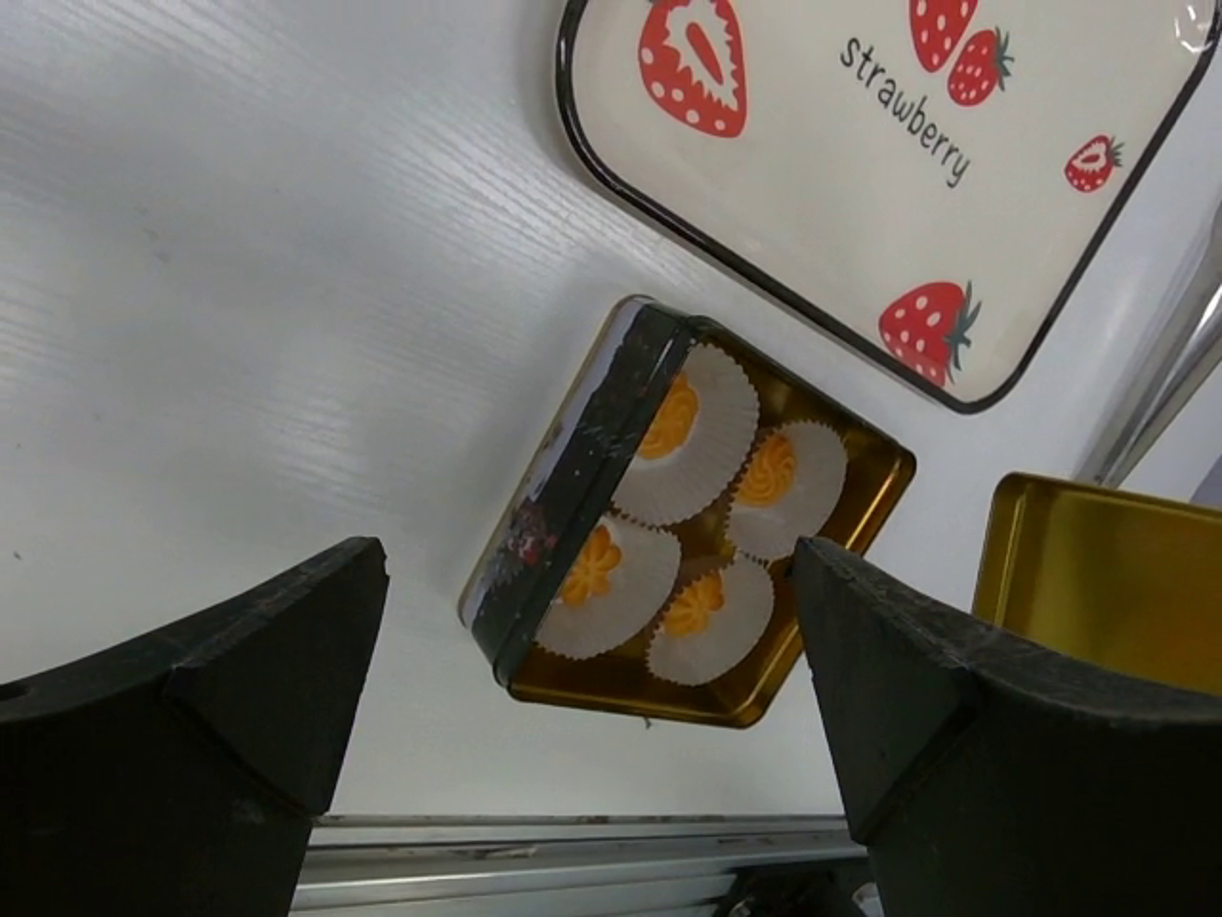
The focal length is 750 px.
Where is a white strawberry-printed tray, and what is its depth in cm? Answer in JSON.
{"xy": [913, 167], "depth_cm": 35.9}
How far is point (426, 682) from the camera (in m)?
0.347
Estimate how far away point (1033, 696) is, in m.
0.068
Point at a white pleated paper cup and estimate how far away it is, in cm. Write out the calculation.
Pixel: (669, 488)
Edges: (653, 524), (739, 366)
Span in the image = sqrt((739 - 653)^2 + (524 - 366)^2) = 180 px
True span: about 7.9 cm
Depth = focal length * true span / span in the image = 750 * 7.9 / 180 = 32.9 cm
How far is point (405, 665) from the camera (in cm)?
33.7
